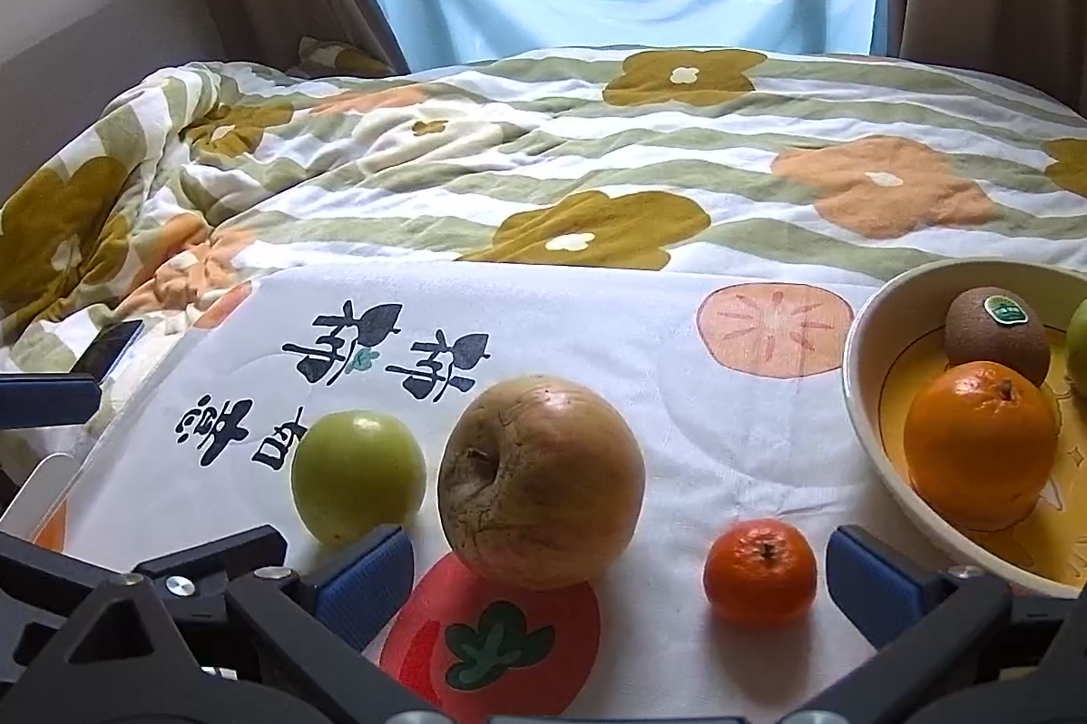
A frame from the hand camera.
(1) Would shifting the large wrinkled apple seen at (542, 472) a little to the right in the picture bring it closer to the kiwi there?
Solution: yes
(2) Seen from the camera, does reaching the green apple seen at (356, 464) from its right put the hand between the large wrinkled apple seen at (542, 472) and the green apple seen at (356, 464)?
Solution: yes
(3) If the robot grabbed at the view's centre and missed the green apple seen at (356, 464), which way should the next attempt move, left or right?
Solution: left
(4) If the kiwi were pushed to the right in the image, would it end up nearer the photo's centre?
Solution: no
